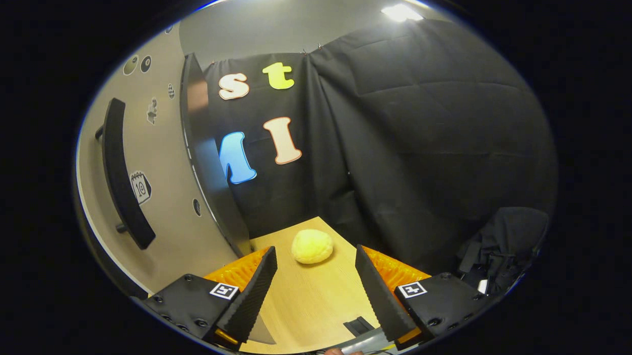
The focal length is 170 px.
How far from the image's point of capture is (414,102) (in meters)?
0.553

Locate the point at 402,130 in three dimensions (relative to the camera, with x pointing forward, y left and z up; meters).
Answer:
(0.642, -0.397, 0.247)

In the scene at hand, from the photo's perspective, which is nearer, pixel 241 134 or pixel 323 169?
pixel 241 134

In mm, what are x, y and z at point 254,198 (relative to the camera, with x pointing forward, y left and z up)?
(864, 350, -133)

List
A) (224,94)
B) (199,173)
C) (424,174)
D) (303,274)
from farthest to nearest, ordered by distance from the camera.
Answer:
(224,94) → (424,174) → (303,274) → (199,173)

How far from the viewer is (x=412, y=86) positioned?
20.78 inches

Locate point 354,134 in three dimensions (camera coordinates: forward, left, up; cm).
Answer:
(84.0, -20.7, 26.9)

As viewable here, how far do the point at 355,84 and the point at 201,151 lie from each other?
2.694 ft

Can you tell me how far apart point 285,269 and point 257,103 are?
101.0cm

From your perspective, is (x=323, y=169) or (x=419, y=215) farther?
(x=323, y=169)

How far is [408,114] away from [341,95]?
428mm

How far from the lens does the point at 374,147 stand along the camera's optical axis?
0.780 meters

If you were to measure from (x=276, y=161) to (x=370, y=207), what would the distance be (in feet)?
2.018

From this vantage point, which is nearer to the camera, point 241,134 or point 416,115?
point 416,115

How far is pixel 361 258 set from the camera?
120 millimetres

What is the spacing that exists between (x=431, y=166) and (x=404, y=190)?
196mm

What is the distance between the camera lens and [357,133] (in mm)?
828

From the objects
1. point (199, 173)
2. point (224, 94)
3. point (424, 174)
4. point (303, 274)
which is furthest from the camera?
point (224, 94)

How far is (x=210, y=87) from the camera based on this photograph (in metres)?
0.677

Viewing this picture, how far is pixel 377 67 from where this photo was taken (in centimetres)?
60.8

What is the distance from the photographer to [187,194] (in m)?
0.257

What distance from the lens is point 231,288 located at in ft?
0.199

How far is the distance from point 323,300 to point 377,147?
0.795 m
